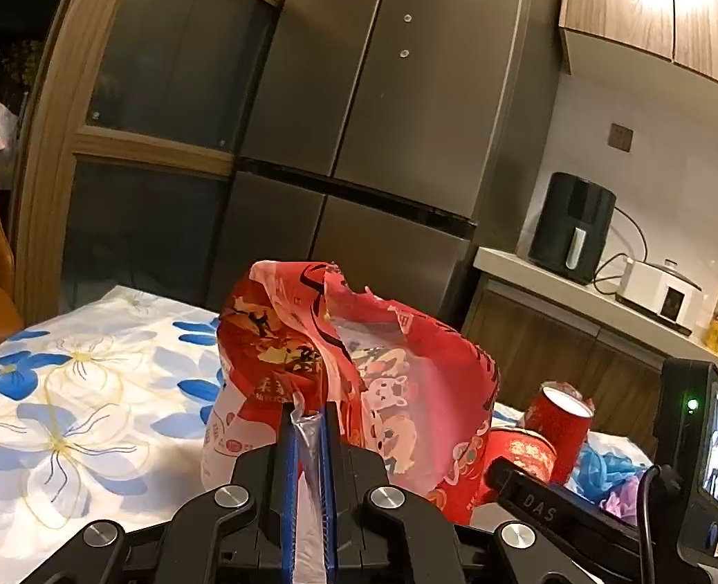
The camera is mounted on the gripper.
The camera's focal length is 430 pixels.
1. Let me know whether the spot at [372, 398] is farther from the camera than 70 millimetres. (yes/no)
Yes.
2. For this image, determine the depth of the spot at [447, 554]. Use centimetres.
About 6.1 centimetres.
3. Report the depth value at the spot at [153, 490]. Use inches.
About 7.5 inches.
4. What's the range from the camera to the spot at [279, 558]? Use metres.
About 0.063 metres.
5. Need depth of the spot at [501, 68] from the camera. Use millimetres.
About 768 millimetres.
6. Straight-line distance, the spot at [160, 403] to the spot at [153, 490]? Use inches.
About 3.5 inches.
